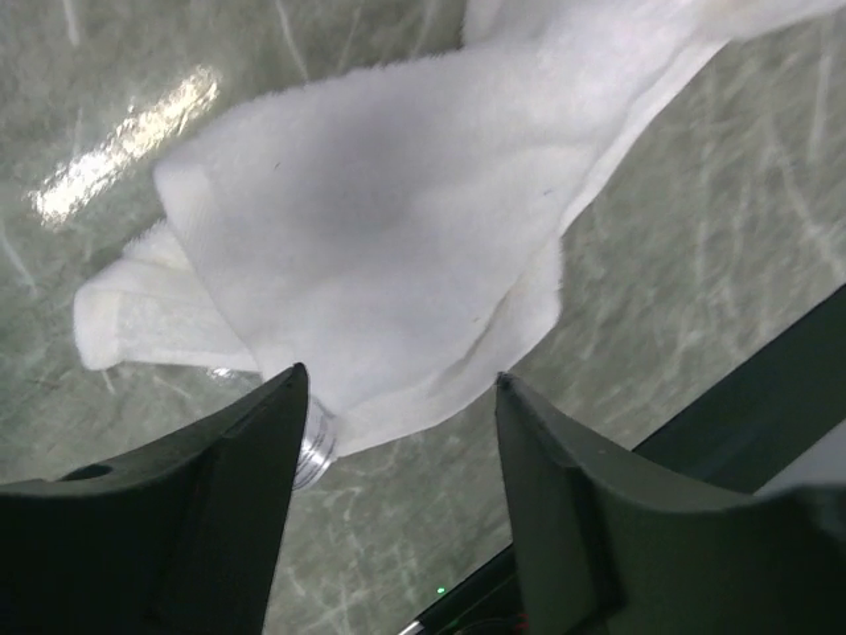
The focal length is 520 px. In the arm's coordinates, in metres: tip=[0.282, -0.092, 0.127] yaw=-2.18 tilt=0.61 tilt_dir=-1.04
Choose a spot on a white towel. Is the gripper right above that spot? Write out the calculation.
White towel: at (365, 224)
Spot straight below the gripper: (347, 285)
Gap right in the picture ≈ 0.009 m
Gap up in the picture ≈ 0.029 m
Picture right, in the arm's axes = (cos(yaw), sin(yaw)) = (cos(-2.18), sin(-2.18)) = (-0.572, -0.820)
Picture up, in the arm's axes = (-sin(yaw), cos(yaw)) = (0.820, -0.572)
Move = gap right * picture right + gap up * picture up = 0.009 * (-0.572, -0.820) + 0.029 * (0.820, -0.572) = (0.019, -0.024) m
Target = tip + move = (0.282, -0.092) + (0.019, -0.024) = (0.301, -0.116) m
Distance to move = sqrt(0.019^2 + (-0.024)^2) = 0.031 m
Lined up (within 0.02 m)? 0.031 >= 0.02, so no
